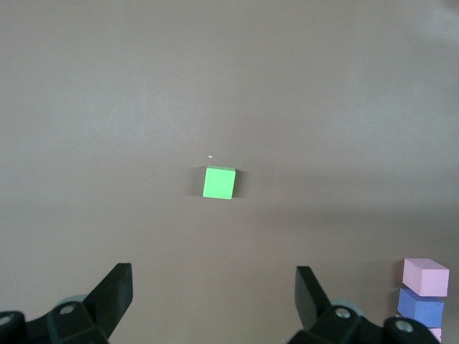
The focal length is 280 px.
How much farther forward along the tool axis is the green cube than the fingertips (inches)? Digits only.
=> 16.2
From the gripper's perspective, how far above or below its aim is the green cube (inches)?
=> up 0.3
